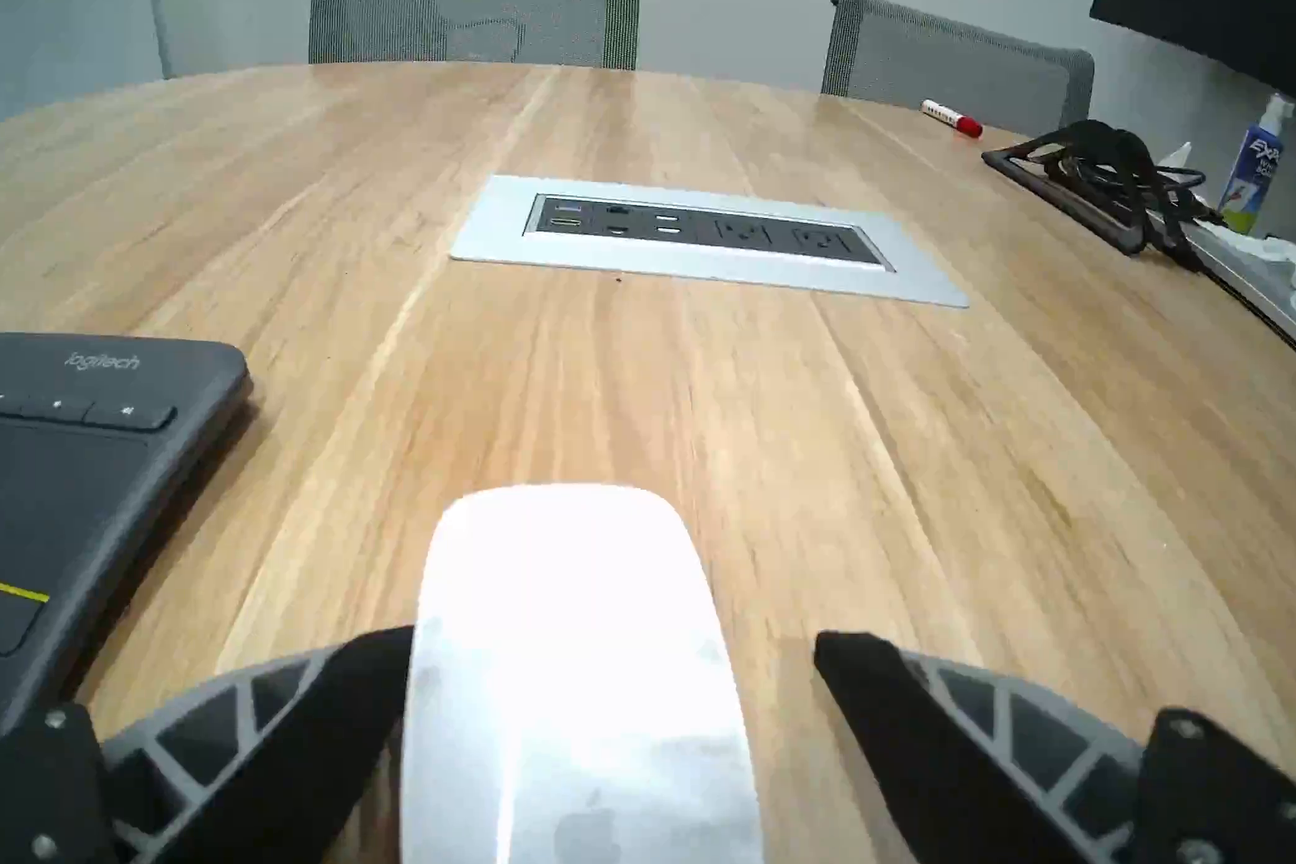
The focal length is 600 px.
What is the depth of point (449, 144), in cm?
40.0
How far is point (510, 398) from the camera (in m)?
0.191
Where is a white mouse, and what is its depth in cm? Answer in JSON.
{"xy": [578, 795], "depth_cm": 8.8}
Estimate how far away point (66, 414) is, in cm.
14.0
